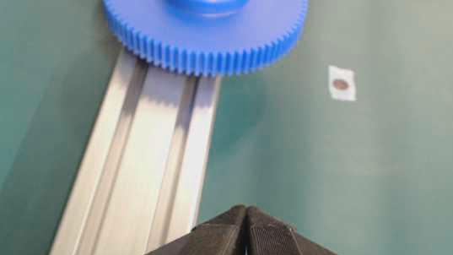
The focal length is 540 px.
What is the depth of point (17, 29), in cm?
38.3
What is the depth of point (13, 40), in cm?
37.5
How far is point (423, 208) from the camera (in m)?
0.336
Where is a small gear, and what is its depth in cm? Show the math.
Position in the image: (207, 37)
Edge pixels: (117, 38), (299, 38)
Span in pixels = 299 - 117 = 182 px
True span ≈ 11.3 cm
Depth = focal length · true span / span in pixels = 540 · 11.3 / 182 = 33.5 cm
